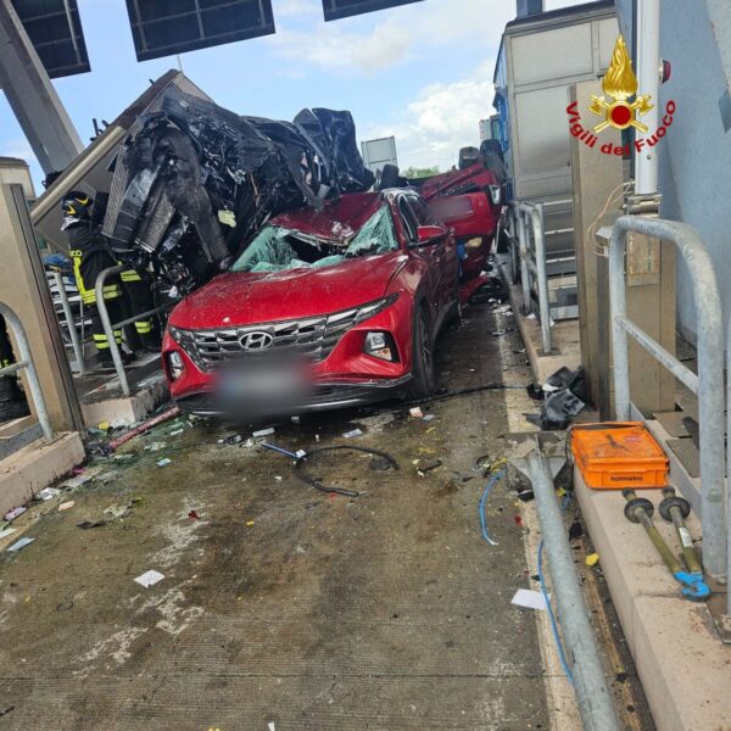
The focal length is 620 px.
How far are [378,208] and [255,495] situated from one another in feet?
10.2

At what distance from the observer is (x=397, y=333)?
4.41 m

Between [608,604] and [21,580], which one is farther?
[21,580]

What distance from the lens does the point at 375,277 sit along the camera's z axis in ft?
15.2

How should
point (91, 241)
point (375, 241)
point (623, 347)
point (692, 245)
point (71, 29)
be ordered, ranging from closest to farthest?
point (692, 245) < point (623, 347) < point (375, 241) < point (91, 241) < point (71, 29)

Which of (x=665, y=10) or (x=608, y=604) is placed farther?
(x=665, y=10)

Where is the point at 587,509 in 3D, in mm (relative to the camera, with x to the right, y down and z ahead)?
(1033, 671, 2873)

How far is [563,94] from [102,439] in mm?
6931

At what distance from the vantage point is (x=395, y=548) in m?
3.13

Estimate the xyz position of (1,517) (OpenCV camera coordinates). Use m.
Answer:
(-2.41, 1.00, 4.09)

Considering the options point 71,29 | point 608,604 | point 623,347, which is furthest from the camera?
point 71,29

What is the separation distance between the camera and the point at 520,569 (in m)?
2.83

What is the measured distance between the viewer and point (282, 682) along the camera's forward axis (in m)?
2.34

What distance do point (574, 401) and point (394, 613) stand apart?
6.18 ft

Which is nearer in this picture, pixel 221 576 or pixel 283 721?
pixel 283 721

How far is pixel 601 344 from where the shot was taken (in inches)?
137

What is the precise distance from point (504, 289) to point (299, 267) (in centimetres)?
464

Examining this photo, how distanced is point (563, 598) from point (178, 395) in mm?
3269

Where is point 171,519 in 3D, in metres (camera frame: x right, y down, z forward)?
(-1.18, 0.94, 3.77)

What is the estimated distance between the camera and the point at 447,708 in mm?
2135

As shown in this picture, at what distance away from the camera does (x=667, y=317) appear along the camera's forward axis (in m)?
3.01

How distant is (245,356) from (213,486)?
926mm

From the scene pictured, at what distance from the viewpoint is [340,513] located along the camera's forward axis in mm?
3551
